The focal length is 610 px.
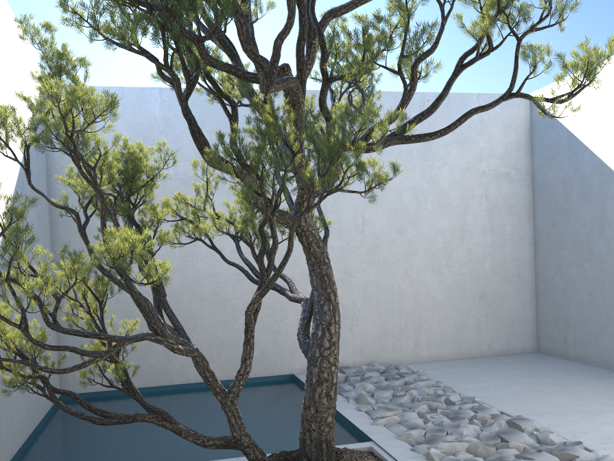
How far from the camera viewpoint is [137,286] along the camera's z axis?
5.56 meters

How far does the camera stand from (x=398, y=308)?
6138mm

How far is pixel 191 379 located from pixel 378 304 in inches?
78.2

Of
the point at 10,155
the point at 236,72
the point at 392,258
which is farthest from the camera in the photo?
the point at 392,258

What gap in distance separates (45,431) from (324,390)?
2.61 m

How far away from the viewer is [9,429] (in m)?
3.55

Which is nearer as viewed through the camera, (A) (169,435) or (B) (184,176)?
(A) (169,435)

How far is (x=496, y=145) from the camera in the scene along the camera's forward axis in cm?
649

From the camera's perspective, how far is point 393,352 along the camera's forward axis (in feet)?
20.0

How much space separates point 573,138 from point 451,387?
2.76 meters

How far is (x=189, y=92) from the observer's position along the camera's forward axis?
2.35m

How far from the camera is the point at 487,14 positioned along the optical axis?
2.20 meters

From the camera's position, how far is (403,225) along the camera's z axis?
6197 mm

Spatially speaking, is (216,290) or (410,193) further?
(410,193)

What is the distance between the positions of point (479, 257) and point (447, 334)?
872 millimetres

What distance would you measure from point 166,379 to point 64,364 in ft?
3.00

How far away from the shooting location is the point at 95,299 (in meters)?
2.91

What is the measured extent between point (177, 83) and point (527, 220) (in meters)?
5.14

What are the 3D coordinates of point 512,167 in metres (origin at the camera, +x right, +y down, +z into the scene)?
(2.18, -0.66, 6.52)

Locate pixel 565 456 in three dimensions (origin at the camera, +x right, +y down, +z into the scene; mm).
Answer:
(1367, 1190, 3123)

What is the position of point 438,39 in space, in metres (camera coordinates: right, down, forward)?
(0.44, -0.63, 2.07)

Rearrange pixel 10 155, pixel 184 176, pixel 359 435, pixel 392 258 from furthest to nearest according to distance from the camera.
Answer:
pixel 392 258, pixel 184 176, pixel 10 155, pixel 359 435
